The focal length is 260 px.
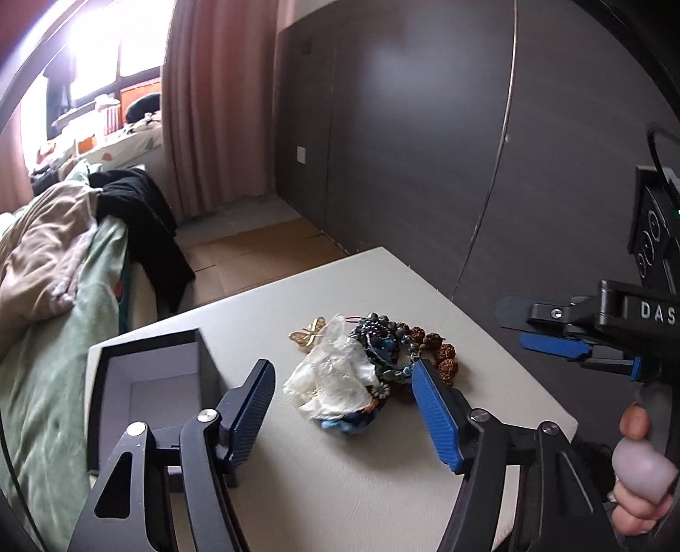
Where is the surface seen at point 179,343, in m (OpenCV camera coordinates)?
(-0.130, 0.039, 0.178)

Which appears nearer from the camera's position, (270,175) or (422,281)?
(422,281)

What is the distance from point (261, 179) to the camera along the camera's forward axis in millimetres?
1454

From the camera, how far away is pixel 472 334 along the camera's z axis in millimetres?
260

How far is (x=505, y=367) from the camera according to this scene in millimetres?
227

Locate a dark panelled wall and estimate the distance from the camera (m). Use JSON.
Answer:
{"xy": [425, 149], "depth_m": 0.604}

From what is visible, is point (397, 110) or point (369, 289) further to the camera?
point (397, 110)

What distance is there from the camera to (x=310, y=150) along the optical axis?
43.71 inches

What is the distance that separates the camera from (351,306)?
289 mm

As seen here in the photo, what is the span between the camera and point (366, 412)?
172 mm

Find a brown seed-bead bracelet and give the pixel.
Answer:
[442,353]

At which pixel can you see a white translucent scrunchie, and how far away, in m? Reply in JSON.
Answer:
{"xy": [336, 378], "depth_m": 0.184}

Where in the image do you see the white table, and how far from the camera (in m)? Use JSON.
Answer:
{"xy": [340, 488], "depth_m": 0.149}

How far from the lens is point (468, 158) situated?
0.512m

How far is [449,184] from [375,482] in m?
0.655

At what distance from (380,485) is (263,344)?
16.6 centimetres

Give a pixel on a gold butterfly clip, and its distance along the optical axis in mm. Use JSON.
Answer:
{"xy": [310, 333], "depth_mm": 250}

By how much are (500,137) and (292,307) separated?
556 millimetres

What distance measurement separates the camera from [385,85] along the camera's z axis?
1.995ft

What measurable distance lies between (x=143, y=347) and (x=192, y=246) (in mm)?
1196

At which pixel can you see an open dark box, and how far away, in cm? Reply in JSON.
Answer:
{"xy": [157, 378], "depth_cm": 19.2}

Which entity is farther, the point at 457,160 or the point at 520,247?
the point at 457,160

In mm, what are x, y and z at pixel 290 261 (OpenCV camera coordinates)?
(-219, -145, 1094)
